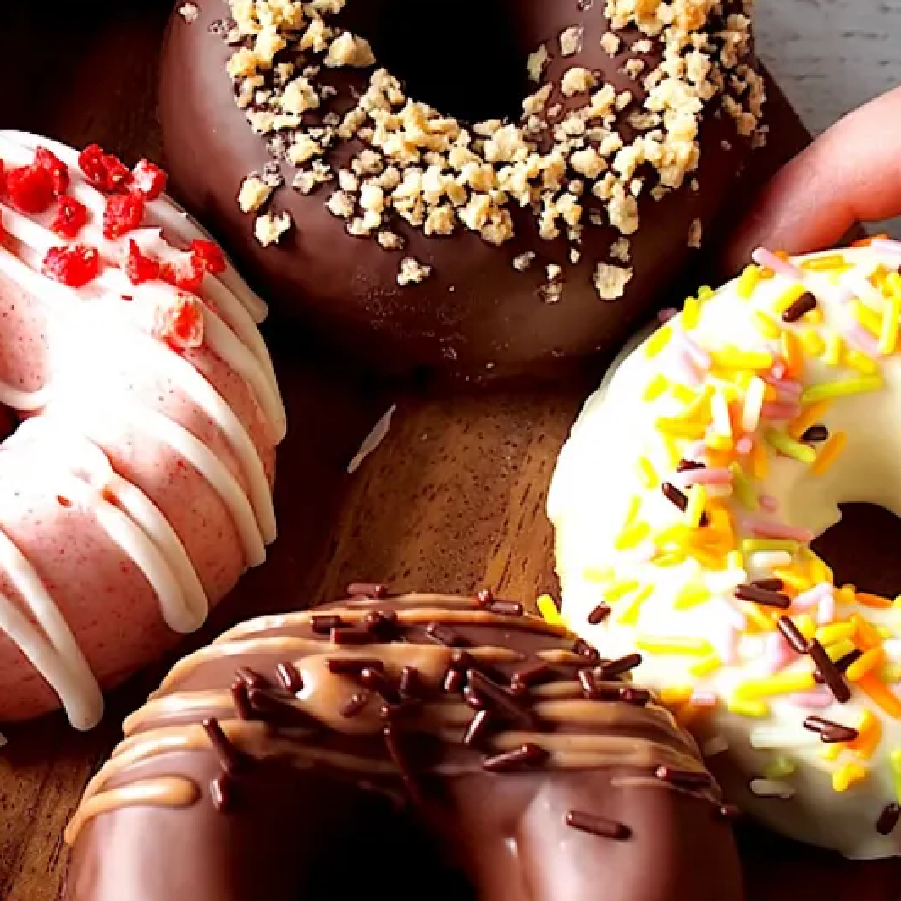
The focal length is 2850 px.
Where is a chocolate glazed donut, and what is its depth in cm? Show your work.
Position in the image: (464, 85)
Endpoints: (165, 116), (749, 49)
Span in pixels = √((749 - 165)² + (116 - 49)²) = 588 px
Actual span ≈ 7.4 cm
Depth = focal length · actual span / span in pixels = 2850 · 7.4 / 588 = 35.9 cm
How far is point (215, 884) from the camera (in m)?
0.30
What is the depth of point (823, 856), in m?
0.34
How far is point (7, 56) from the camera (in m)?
0.39
